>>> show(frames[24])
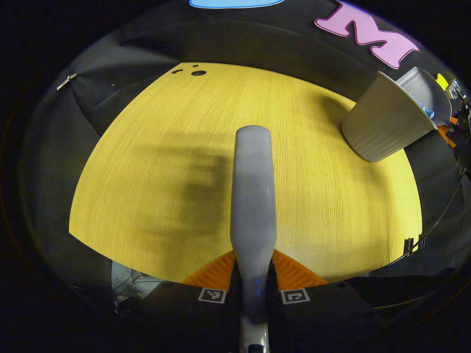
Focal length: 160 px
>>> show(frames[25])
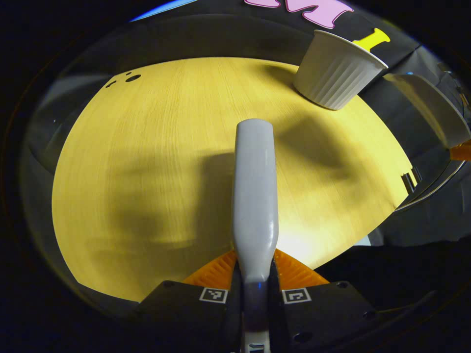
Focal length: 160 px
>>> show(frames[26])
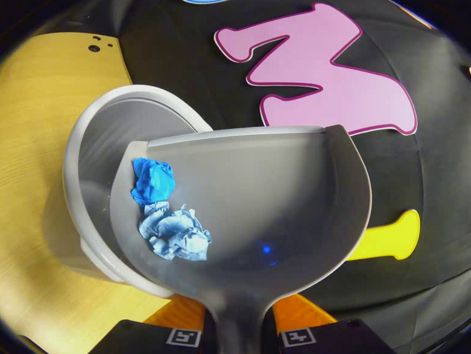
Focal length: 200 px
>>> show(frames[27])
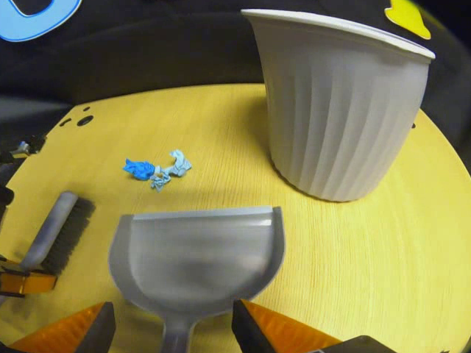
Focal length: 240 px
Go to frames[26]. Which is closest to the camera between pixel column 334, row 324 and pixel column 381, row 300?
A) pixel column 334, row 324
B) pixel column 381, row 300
A
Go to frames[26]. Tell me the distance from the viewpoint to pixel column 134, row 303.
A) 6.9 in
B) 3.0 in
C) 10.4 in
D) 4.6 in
C
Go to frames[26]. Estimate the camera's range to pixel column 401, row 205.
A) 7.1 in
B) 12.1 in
B
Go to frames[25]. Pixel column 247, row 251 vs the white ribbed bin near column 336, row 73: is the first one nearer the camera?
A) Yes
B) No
A
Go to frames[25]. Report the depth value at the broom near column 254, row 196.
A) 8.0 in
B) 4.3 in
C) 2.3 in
B
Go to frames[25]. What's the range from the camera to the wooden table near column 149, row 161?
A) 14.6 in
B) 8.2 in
B
